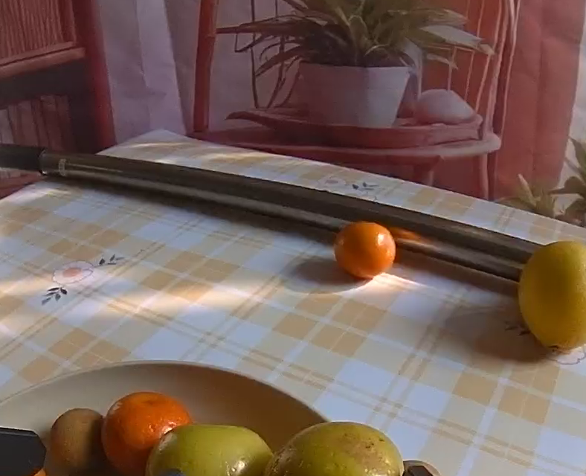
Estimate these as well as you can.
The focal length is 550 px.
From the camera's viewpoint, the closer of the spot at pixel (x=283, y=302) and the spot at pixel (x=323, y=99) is the spot at pixel (x=283, y=302).
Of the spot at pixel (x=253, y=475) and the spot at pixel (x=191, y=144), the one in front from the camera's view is the spot at pixel (x=253, y=475).
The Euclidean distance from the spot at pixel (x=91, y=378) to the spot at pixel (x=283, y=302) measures 13.1 centimetres.
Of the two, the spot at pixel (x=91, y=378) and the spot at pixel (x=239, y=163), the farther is the spot at pixel (x=239, y=163).
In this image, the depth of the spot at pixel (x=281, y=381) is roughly 27.0 centimetres.
